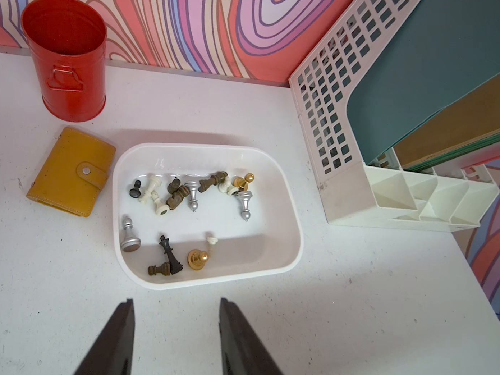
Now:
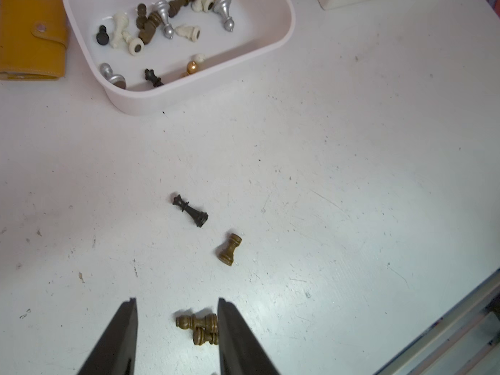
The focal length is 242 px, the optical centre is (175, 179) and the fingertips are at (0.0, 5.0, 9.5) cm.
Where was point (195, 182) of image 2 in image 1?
[172, 372]
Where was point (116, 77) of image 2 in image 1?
[132, 241]
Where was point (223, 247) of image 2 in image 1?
out of view
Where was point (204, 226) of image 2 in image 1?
out of view
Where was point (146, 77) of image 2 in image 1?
[160, 242]
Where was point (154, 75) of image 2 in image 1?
[167, 244]
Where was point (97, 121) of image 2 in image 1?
[100, 270]
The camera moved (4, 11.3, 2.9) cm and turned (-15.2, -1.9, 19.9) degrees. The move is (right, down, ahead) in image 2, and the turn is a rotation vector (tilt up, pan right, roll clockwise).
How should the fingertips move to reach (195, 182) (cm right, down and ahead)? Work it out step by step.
Match in image 1: (172, 372)
Lens distortion: small, but non-square pixels can throw off triangulation
Depth ≈ 28.9 cm
Right of the camera = (x - centre x) * depth / focal length = (195 - 175) * 28.9 / 242 = 2.4 cm
Down from the camera = (y - centre y) * depth / focal length = (182 - 179) * 28.9 / 242 = 0.4 cm
From the fingertips = (right, down, depth) - fingertips = (2.4, 0.4, 28.9) - (0.0, 5.0, 9.5) = (2.4, -4.6, 19.4) cm
If I closed now, would that point be between the fingertips? no
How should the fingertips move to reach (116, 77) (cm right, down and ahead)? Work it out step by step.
Match in image 1: (132, 241)
Lens distortion: small, but non-square pixels can throw off triangulation
Depth ≈ 27.8 cm
Right of the camera ≈ -6.8 cm
Down from the camera ≈ -10.9 cm
From the fingertips = (right, down, depth) - fingertips = (-6.8, -10.9, 27.8) - (0.0, 5.0, 9.5) = (-6.8, -15.9, 18.3) cm
If I closed now, would that point be between the fingertips? no
